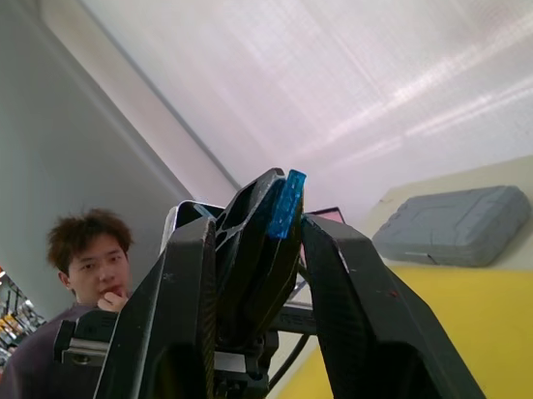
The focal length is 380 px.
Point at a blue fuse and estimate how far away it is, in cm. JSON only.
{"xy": [286, 204], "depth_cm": 9.5}
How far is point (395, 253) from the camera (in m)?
0.609
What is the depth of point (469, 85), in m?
0.709
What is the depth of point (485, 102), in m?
0.713
